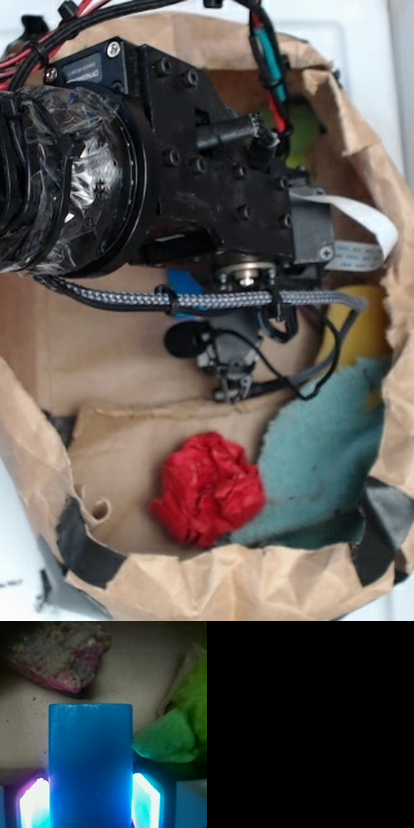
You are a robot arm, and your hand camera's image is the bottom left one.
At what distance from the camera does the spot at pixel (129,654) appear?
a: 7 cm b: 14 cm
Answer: a
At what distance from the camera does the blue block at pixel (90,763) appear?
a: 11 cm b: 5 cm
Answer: b
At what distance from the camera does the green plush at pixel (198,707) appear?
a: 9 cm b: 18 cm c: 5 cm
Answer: c
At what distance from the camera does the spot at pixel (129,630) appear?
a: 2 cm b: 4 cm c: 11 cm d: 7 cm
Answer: d
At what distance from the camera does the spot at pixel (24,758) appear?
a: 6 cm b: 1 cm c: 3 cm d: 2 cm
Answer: a
